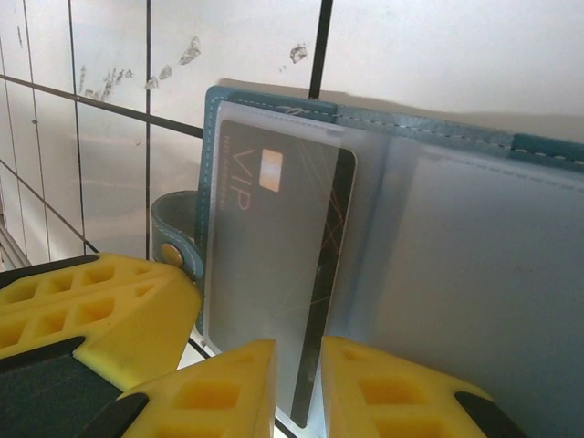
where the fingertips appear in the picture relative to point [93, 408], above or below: above
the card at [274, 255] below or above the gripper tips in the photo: above
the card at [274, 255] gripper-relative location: 0.7 cm to the left, 1.6 cm up, 2.4 cm forward
